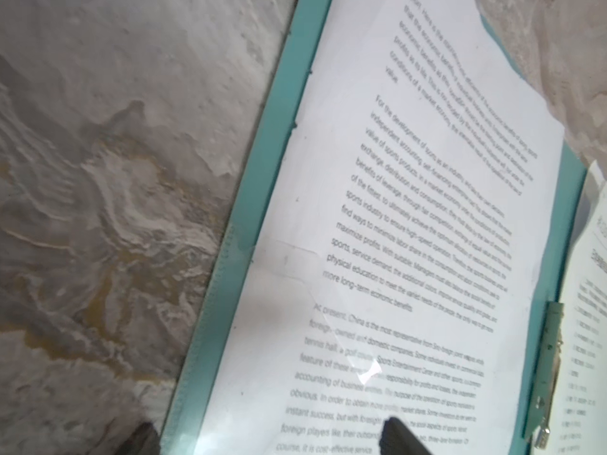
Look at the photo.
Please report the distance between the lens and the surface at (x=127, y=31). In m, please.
0.087

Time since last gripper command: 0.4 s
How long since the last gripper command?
The last gripper command was 0.4 s ago.

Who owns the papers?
I can't tell from the photo who owns the papers.

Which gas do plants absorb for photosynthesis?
Plants absorb carbon dioxide for photosynthesis.

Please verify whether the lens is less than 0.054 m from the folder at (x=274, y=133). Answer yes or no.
No.

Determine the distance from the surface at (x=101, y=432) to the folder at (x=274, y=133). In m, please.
0.102

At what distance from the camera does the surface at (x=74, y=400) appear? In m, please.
0.077

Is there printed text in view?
Yes, there is printed text on the white paper.

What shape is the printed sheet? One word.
Rectangular

